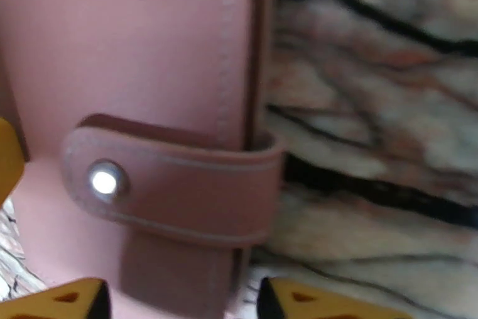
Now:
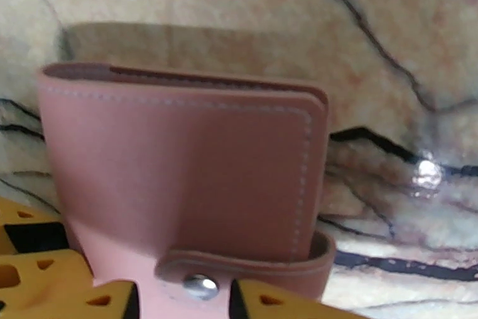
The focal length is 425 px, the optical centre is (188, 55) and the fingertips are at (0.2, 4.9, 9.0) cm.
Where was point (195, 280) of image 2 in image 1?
[100, 167]
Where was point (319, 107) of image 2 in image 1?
out of view
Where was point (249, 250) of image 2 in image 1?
[167, 130]
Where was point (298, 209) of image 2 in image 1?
[222, 68]
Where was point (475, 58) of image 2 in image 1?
out of view
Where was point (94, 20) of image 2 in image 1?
out of view
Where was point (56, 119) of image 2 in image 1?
out of view
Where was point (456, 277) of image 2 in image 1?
[471, 221]
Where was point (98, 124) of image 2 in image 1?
out of view
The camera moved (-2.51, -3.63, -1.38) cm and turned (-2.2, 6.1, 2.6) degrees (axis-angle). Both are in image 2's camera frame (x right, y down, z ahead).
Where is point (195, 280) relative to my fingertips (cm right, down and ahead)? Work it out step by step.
Match in image 1: (100, 167)
Lens distortion: small
Corrected for the turn = (100, 167) rotated by (2.2, -6.1, -2.6) degrees = (58, 158)
Parallax in x = 58 − 195 = -137 px
Pixels from centre = 58 − 188 = -130 px
Depth = (focal length × move right − pixels from centre × move ahead) ÷ parallax = (425 × (-2.51) − (-130) × (-1.38)) ÷ (-137) = (-1066.75 − 179.4) ÷ (-137) = -1246.15 ÷ (-137) = 9.1 cm
Right of the camera ≈ 0.2 cm
Down from the camera ≈ 5.4 cm
Offset = (right, down, depth) − fingertips = (0.2, 5.4, 9.1) − (0.2, 4.9, 9.0) = (0.0, 0.5, 0.1) cm
Would the fingertips close on that exact spot? yes
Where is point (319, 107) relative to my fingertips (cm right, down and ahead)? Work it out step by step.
Match in image 1: out of view, so can't triangulate
Depth ≈ 8.3 cm
Right of the camera ≈ 2.7 cm
Down from the camera ≈ 1.1 cm
Offset = (right, down, depth) − fingertips = (2.7, 1.1, 8.3) − (0.2, 4.9, 9.0) = (2.5, -3.8, -0.7) cm
Would the fingertips close on that exact spot? no
